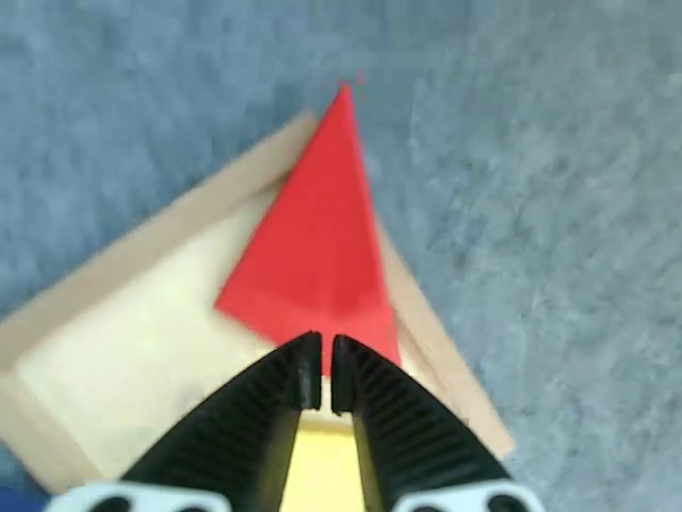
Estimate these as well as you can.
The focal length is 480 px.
5.8 cm: is the red triangle located at (314, 256) farther than that from the camera?
Yes
Which one is more in the foreground, the surface at (273, 396) or the surface at (345, 456)?
The surface at (273, 396)
Could you estimate how far the surface at (317, 132) is from the camera?
13.0 cm
What distance separates the surface at (432, 440) from the camera?
8.7 cm
The surface at (179, 438) is how far from the camera?
8.5 cm
Distance, the surface at (338, 276) to the red triangle located at (314, 256)?
0.9 cm
Tell me how far into the scene the surface at (338, 276) sits, measured from the camera.
13.8 cm
Looking at this photo, what's the depth of the surface at (340, 350)?
11.3 cm
